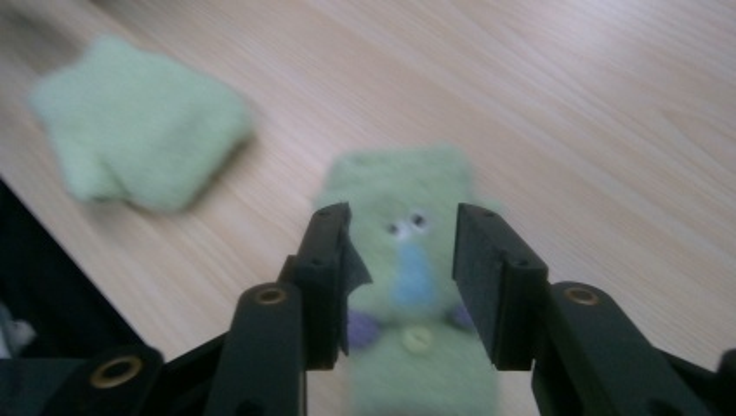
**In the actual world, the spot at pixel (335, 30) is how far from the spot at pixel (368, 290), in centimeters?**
About 16.9cm apart.

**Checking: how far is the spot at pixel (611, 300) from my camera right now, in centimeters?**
Close to 6.6cm.

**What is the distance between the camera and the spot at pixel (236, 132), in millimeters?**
The depth is 214mm.

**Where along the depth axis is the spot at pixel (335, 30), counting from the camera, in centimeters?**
I'd estimate 24.2cm.

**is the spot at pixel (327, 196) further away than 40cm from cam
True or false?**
False.

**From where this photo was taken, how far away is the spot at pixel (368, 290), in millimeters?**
171mm, roughly.

